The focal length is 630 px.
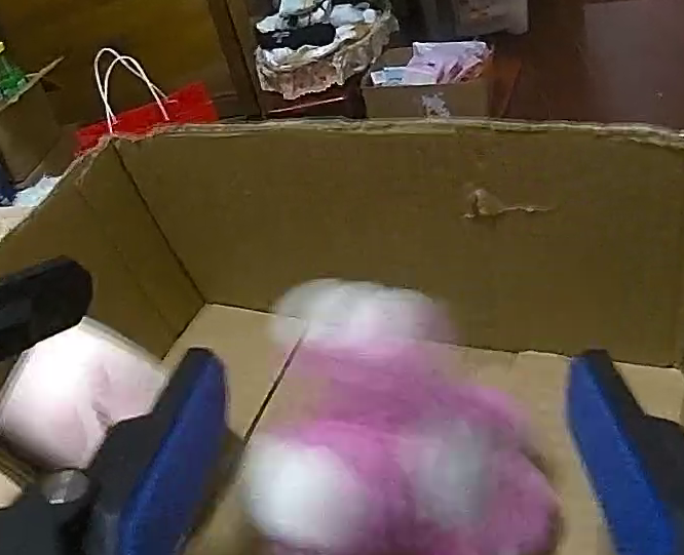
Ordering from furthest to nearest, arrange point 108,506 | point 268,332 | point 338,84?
point 338,84, point 268,332, point 108,506

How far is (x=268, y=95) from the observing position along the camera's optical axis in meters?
1.243

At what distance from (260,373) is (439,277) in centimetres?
9.8

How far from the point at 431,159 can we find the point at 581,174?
4.9 centimetres

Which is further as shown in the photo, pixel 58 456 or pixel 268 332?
pixel 268 332

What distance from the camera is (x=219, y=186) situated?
255 mm

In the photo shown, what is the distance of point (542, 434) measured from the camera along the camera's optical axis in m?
0.221

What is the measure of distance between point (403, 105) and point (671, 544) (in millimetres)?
1149

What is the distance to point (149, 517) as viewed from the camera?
0.080 metres

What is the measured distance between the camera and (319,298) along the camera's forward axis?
0.923 feet

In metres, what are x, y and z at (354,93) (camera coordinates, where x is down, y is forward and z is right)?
(-0.352, 1.187, 0.022)

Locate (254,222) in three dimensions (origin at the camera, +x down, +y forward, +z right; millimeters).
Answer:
(-23, 263, -37)

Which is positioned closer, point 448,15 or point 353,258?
point 353,258

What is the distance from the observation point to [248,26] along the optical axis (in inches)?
49.19

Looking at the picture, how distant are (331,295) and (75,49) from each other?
4.667 feet

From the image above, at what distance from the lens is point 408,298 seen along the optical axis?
0.254 metres

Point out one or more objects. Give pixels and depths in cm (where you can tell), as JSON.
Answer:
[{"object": "open cardboard box", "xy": [400, 213], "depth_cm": 22.3}, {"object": "pale pink soft block", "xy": [71, 388], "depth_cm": 20.3}, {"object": "pink plush bear", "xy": [400, 460]}]

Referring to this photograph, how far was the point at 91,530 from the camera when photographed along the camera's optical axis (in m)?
0.075
